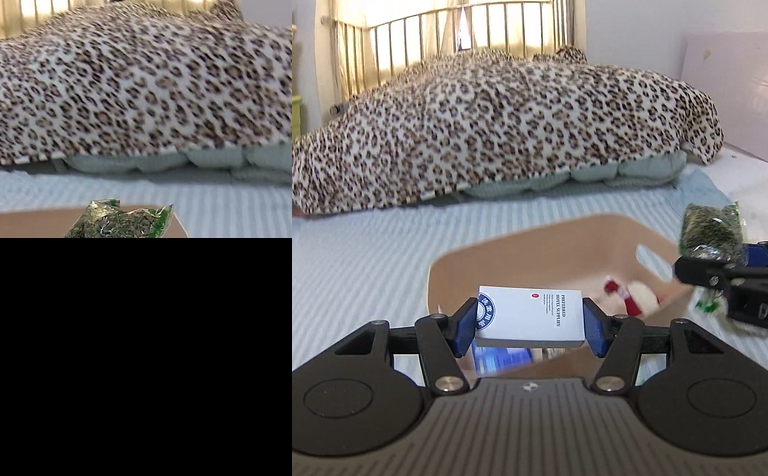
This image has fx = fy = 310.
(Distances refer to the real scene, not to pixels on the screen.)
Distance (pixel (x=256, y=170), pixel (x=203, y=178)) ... 0.13 metres
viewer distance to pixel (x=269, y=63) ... 0.64 metres
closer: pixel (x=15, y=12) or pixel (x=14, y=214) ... pixel (x=14, y=214)
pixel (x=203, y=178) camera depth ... 0.72 metres
